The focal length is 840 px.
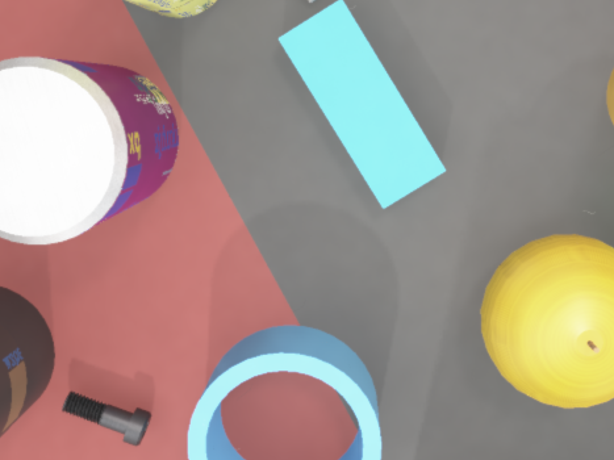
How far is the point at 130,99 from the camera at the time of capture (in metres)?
0.36

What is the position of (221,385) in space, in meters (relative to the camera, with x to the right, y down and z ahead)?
(-0.041, 0.074, 0.407)

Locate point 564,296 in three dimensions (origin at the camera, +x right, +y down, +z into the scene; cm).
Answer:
(11.4, 2.9, 36.9)

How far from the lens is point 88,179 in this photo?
0.33m

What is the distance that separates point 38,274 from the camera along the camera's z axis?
45.3 cm

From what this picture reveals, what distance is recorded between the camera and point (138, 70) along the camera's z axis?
43.3 cm

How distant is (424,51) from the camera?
42.4 cm

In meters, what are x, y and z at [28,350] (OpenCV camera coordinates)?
(-0.138, 0.059, 0.426)

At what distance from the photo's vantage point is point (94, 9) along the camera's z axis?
42.9cm

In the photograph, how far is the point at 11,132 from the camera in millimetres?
330

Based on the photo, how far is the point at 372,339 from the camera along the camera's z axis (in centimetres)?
45.0

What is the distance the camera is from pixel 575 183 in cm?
43.1
